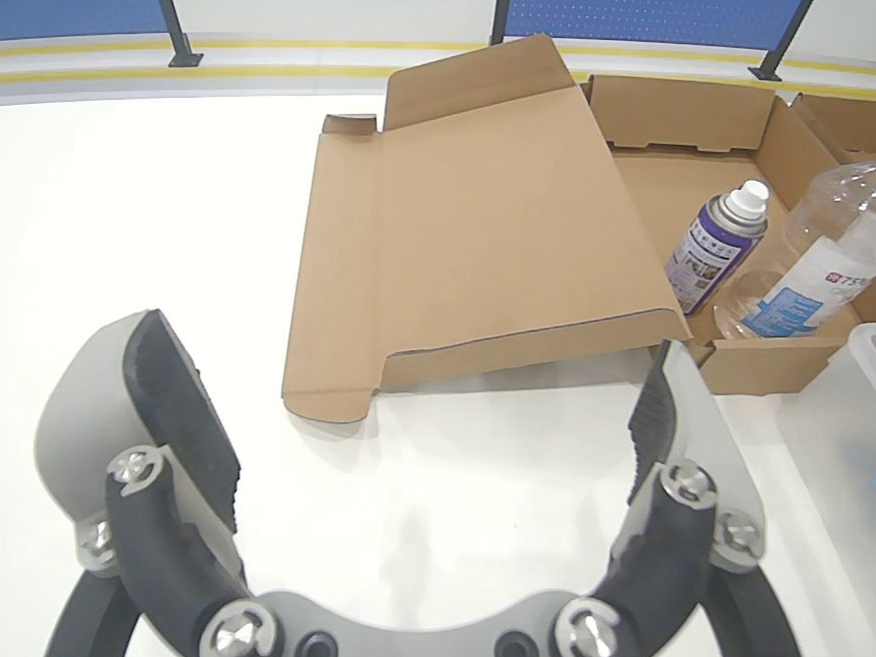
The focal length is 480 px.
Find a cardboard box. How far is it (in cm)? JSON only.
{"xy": [476, 236], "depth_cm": 38.2}
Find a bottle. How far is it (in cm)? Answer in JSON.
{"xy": [858, 218], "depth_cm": 26.9}
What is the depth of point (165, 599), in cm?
6.7
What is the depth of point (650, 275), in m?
0.33
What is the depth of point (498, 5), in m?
2.06
